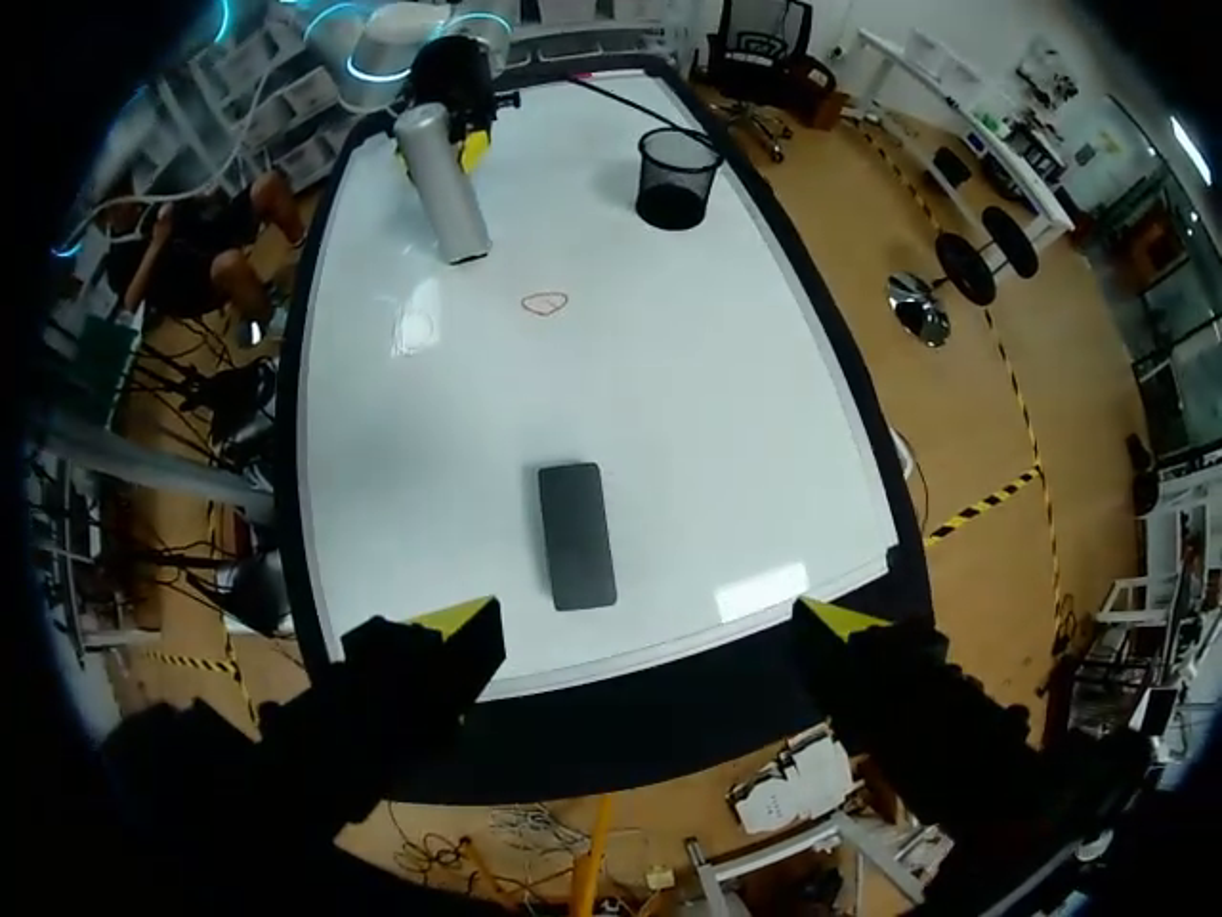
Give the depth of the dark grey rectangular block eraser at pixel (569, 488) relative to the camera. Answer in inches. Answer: 11.8 in
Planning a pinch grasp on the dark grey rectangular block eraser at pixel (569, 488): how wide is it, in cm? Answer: 4.7 cm
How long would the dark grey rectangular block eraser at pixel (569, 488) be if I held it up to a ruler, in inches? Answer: 4.2 in
